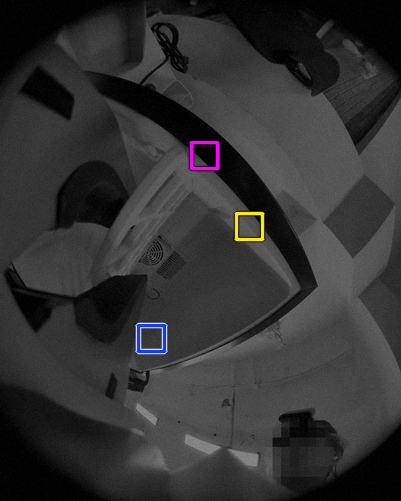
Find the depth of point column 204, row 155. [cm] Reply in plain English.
In camera coordinates, point column 204, row 155 has a depth of 5.8 centimeters.
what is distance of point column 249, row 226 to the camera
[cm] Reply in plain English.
From the viewpoint of this photo, point column 249, row 226 is 7.6 centimeters away.
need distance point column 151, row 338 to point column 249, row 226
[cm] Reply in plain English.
As the crow flies, point column 151, row 338 to point column 249, row 226 is 31.2 centimeters.
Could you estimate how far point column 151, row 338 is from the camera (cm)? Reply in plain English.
Point column 151, row 338 sits 23.0 centimeters from the camera.
